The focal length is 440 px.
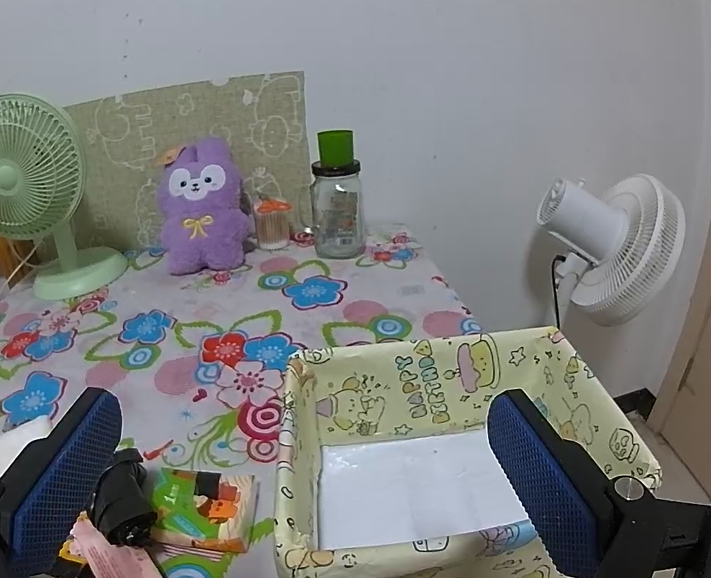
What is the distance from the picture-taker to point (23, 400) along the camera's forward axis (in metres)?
0.365

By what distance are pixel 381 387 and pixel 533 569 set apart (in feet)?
0.528

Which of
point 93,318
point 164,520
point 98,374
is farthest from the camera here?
point 93,318

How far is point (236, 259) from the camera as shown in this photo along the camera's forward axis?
64.8 cm

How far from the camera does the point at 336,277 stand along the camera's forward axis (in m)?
0.608

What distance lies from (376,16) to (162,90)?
1.249ft

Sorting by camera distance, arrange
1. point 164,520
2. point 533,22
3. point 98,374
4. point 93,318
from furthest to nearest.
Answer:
point 533,22
point 93,318
point 98,374
point 164,520

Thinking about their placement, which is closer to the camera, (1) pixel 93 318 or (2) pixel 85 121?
(1) pixel 93 318

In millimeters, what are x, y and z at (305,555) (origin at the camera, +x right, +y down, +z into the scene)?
(-17, 109, 157)

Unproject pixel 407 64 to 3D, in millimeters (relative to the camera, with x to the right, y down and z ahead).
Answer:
(97, -380, 686)

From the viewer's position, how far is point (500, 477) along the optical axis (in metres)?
0.292

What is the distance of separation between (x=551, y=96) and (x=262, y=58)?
54.6 cm

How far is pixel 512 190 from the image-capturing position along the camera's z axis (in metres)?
0.820

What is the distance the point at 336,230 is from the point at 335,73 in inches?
10.71

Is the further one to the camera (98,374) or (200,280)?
(200,280)

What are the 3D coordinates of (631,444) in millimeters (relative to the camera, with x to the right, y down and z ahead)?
(155, 87, 201)

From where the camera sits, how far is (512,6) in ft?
2.160

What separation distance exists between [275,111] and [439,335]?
461 millimetres

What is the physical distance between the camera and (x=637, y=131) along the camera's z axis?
0.803 metres

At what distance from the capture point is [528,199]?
833 millimetres

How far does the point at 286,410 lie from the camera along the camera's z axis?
24.0 cm

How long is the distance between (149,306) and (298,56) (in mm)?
460

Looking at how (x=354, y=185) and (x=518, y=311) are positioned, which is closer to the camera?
(x=354, y=185)
